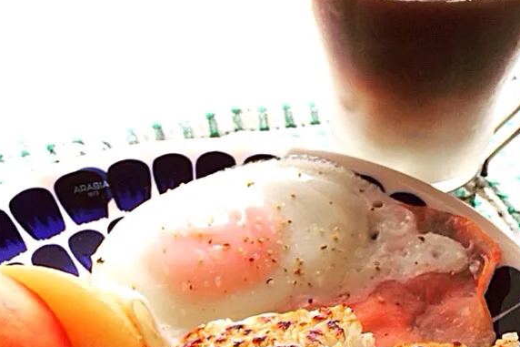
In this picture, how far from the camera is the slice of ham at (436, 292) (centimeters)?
42.9 cm
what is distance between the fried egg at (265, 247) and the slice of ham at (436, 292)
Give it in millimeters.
53 mm
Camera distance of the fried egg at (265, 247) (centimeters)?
43.5 cm
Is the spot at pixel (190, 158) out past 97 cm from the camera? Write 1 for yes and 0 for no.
0
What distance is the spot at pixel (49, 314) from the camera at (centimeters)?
40.6 cm
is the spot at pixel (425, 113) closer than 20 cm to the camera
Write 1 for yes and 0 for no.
0
